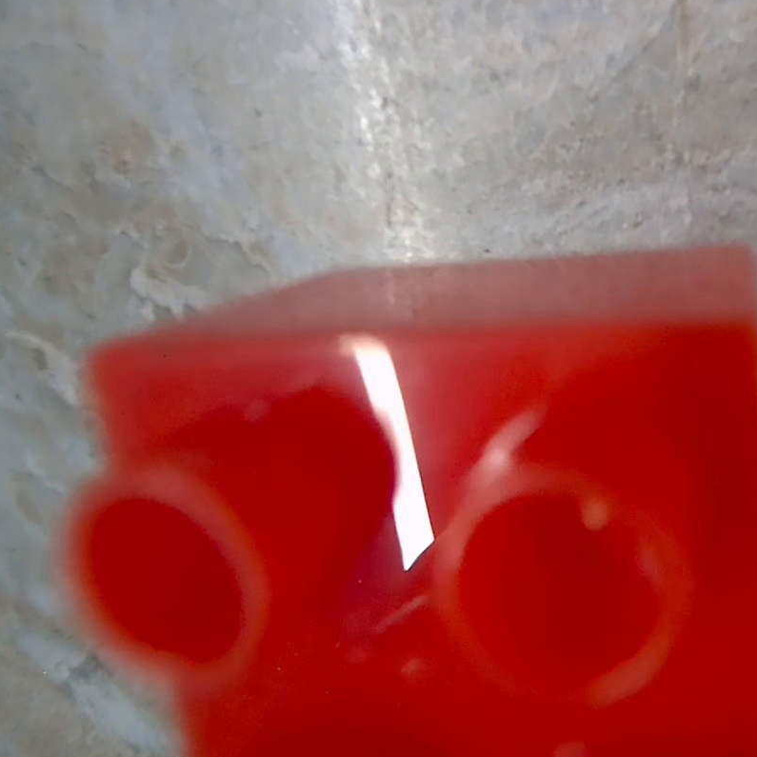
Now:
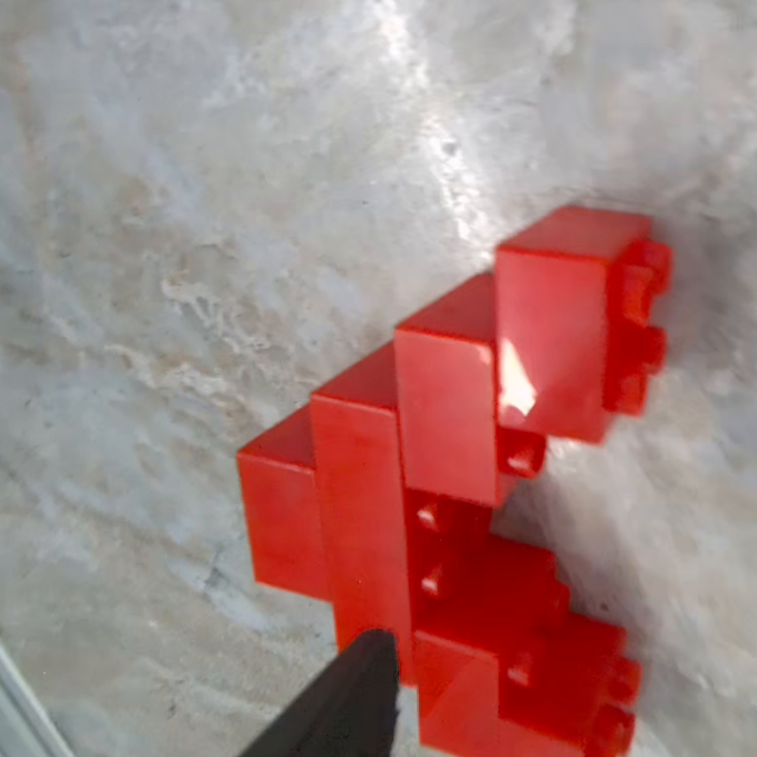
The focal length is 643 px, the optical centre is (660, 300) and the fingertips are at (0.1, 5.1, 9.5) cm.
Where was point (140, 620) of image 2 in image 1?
out of view
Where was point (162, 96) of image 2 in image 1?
[219, 28]
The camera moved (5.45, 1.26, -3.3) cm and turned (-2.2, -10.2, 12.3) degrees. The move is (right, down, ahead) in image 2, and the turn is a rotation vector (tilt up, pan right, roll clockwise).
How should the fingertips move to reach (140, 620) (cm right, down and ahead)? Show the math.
Same point in image 1: out of view, so can't triangulate
Depth ≈ 20.9 cm
Right of the camera ≈ -16.9 cm
Down from the camera ≈ 9.7 cm
Offset = (right, down, depth) - fingertips = (-16.9, 9.7, 20.9) - (0.1, 5.1, 9.5) = (-17.0, 4.6, 11.4) cm
Between the fingers? no
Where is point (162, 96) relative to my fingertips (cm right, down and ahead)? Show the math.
Same point in image 1: (219, 28)
Lens distortion: small
Without the rotation = (219, 28) rotated by (2.2, 10.2, -12.3) degrees = (321, 109)
Shift in x = 321 - 162 = 159 px
Pixels from centre = 321 - 660 = -339 px
Depth = (focal length · move right - pixels from centre · move ahead) / shift = (643 · 5.45 - (-339) · (-3.3)) / 159 = (3504.35 - 1118.7) / 159 = 2385.65 / 159 = 15.0 cm
Right of the camera ≈ -11.6 cm
Down from the camera ≈ -4.4 cm
Offset = (right, down, depth) - fingertips = (-11.6, -4.4, 15.0) - (0.1, 5.1, 9.5) = (-11.7, -9.5, 5.5) cm
Between the fingers? no
